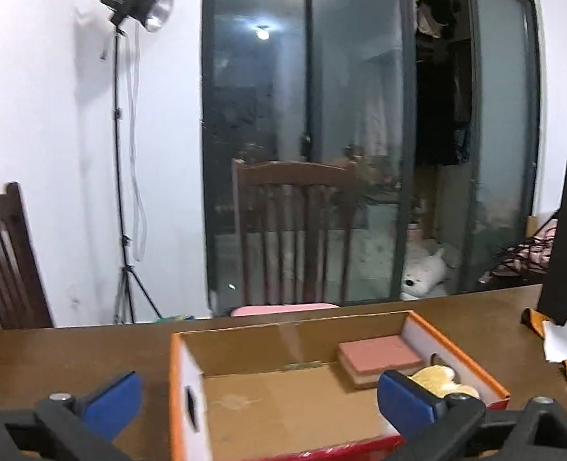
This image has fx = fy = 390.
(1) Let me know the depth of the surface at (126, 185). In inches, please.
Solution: 69.0 in.
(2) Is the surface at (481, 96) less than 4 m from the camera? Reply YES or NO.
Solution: YES.
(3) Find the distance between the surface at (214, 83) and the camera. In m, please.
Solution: Close to 1.893 m.
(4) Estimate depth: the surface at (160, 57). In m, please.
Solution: About 1.690 m.
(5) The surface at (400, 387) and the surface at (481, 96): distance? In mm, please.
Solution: They're about 2642 mm apart.
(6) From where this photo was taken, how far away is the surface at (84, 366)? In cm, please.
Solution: Somewhere near 48.5 cm.
